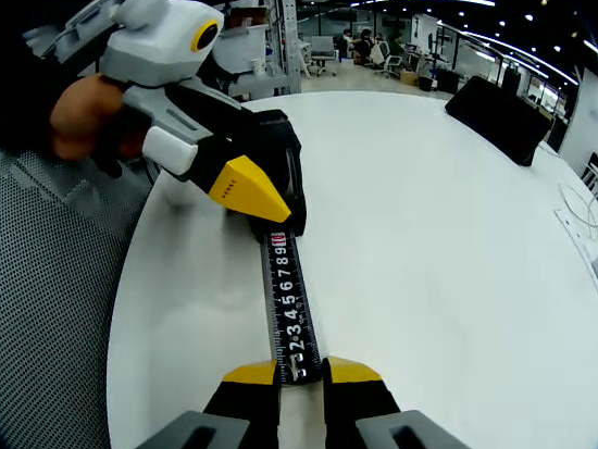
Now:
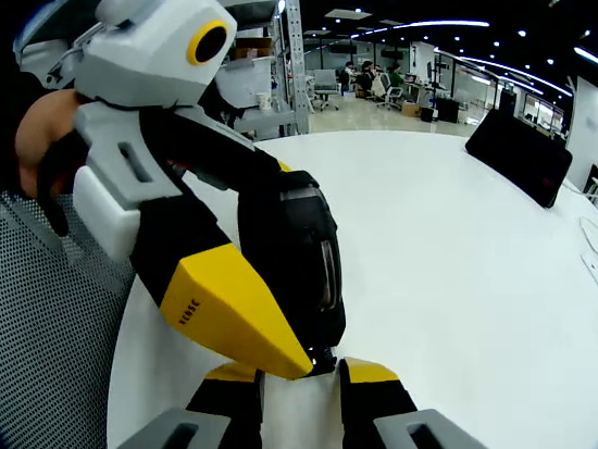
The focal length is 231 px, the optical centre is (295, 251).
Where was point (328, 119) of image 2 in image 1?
[324, 84]
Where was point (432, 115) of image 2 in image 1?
[431, 85]
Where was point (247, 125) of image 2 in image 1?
[241, 89]
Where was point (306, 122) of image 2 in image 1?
[298, 84]
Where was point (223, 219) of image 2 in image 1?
hidden
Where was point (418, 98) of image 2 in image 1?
[417, 67]
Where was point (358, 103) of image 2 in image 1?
[356, 70]
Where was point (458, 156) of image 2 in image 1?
[437, 115]
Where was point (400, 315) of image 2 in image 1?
[357, 221]
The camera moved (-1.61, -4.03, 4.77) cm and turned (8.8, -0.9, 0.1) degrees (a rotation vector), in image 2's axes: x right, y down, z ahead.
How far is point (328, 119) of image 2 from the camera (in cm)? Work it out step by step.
In image 1: (324, 84)
Lens distortion: too large to triangulate
Depth by eye ≈ 311.1 cm
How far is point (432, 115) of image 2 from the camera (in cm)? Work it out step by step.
In image 1: (431, 85)
Lens distortion: too large to triangulate
Depth by eye ≈ 307.4 cm
